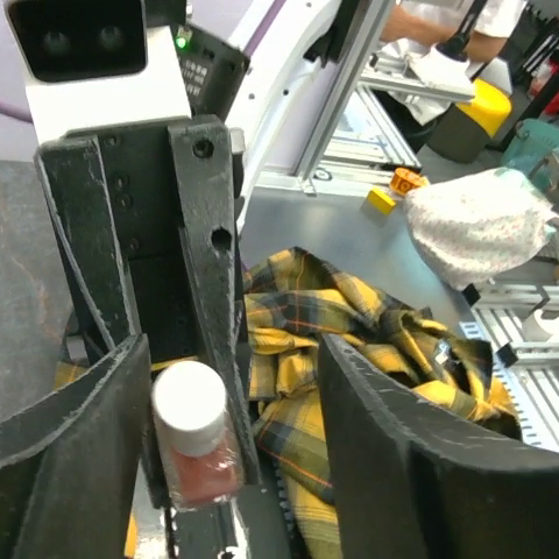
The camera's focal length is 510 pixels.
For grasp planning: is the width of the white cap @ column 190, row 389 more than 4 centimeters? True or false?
False
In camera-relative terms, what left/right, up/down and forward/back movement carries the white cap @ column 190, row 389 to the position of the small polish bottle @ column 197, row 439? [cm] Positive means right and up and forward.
[+0.1, -1.3, +0.7]
